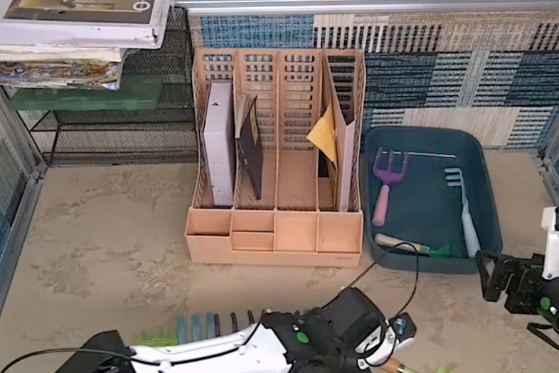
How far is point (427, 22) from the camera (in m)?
1.03
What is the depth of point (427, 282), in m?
1.03
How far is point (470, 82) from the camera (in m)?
1.14
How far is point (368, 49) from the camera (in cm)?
107.3
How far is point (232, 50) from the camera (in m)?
1.05
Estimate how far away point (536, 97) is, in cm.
116.9
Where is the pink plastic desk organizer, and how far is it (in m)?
(302, 223), 1.025 m
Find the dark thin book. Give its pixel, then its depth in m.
(249, 134), 1.127 m
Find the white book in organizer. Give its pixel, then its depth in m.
(218, 129), 0.988 m
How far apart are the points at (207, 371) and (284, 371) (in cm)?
9.9
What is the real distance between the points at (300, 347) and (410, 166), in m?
0.70
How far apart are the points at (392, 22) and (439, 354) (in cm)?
61.9
